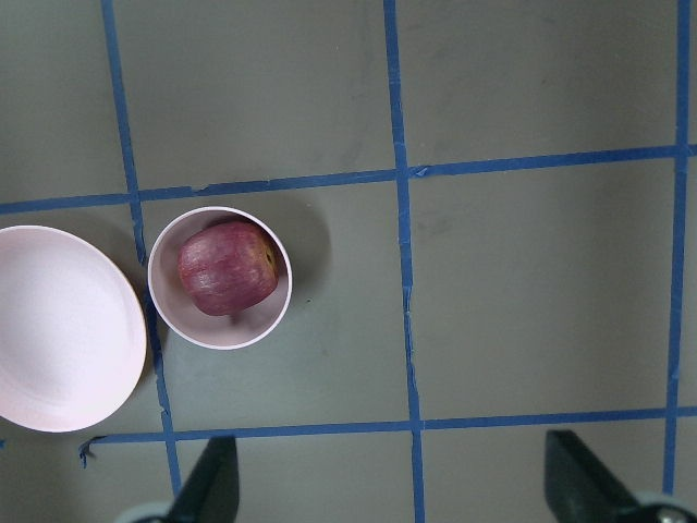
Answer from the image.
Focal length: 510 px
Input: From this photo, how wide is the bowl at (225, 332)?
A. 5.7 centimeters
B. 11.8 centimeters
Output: B
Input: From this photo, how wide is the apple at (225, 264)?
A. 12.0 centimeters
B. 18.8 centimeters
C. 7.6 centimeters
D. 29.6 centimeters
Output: C
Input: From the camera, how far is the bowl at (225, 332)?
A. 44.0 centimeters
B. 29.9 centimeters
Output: A
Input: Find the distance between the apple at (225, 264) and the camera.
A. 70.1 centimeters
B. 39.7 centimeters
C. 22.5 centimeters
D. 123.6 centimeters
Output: B
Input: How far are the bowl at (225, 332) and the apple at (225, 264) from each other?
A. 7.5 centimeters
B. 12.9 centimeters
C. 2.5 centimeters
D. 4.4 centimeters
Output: A
